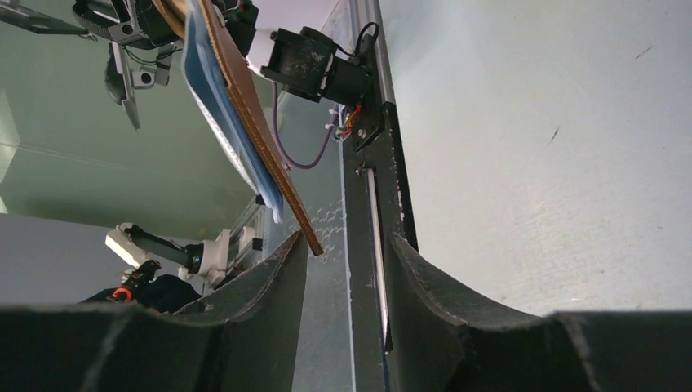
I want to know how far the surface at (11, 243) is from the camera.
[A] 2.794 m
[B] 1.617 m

[B]

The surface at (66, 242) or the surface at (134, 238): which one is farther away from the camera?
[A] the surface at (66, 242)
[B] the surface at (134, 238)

[A]

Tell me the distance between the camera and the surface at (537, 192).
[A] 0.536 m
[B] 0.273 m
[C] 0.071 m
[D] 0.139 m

[B]

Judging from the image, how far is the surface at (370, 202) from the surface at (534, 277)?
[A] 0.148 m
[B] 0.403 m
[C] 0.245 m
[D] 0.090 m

[C]

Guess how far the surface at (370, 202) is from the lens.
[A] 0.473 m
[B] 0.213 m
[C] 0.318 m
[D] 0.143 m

[A]

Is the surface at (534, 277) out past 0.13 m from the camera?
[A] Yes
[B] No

[A]

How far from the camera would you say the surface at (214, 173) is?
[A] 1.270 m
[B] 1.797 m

[B]

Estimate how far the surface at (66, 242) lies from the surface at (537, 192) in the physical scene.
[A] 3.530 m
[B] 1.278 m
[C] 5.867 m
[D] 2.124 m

[D]

